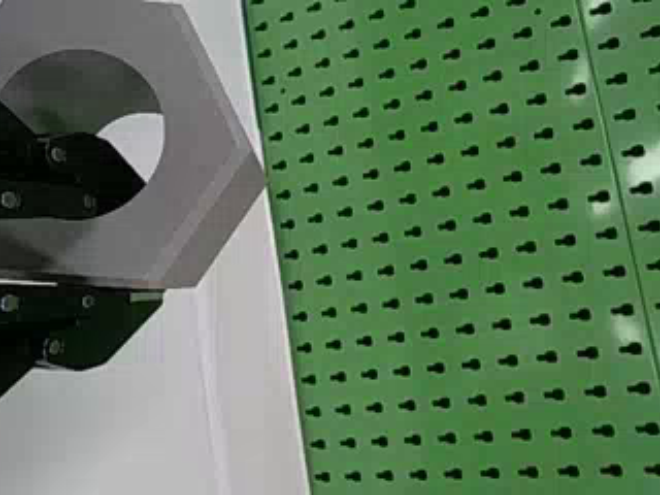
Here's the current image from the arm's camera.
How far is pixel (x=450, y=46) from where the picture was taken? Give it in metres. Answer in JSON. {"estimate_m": 0.650}
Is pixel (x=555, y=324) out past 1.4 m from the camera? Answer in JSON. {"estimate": false}
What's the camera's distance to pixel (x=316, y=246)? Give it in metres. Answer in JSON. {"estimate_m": 0.702}
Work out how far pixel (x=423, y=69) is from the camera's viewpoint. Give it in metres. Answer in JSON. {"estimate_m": 0.663}
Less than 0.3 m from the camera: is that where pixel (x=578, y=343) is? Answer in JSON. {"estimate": false}
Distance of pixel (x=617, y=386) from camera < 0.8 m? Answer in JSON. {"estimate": true}
